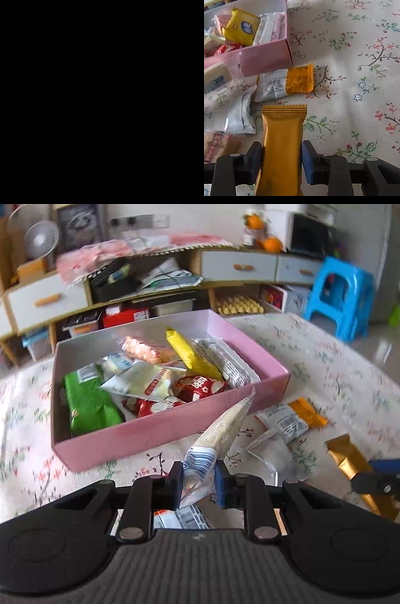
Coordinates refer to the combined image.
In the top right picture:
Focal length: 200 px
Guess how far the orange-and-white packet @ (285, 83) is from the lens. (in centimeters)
22.4 cm.
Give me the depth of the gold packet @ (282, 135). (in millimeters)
132 mm.
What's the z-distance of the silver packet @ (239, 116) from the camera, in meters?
0.213 m.
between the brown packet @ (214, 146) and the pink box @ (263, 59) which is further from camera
The pink box.
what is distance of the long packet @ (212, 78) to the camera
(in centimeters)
22.6 cm.
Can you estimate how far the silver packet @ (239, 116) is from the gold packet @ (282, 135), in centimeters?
9.3 cm.
